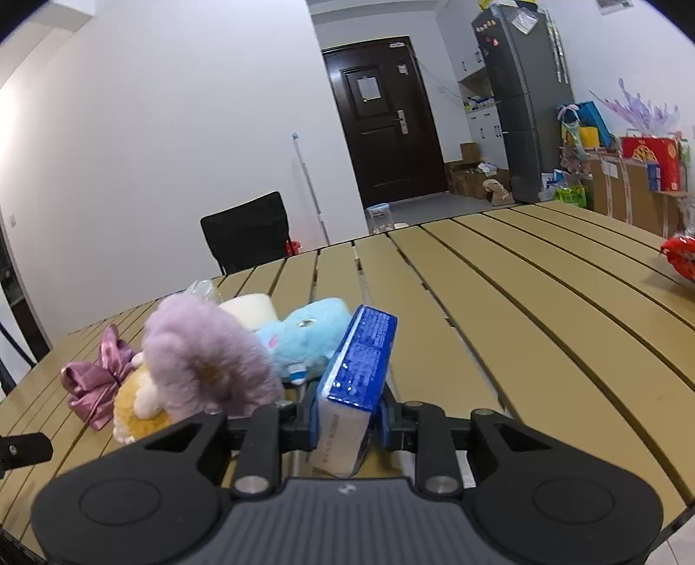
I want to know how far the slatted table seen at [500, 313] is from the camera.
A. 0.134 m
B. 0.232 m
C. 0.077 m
B
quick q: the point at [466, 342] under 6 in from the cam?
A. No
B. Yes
A
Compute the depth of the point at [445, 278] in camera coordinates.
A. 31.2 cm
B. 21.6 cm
A
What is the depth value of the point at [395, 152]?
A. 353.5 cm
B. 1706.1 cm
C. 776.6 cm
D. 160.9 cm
A
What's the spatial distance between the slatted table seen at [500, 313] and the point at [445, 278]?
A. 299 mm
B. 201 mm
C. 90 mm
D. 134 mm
C
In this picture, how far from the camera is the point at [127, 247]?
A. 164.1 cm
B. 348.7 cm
A
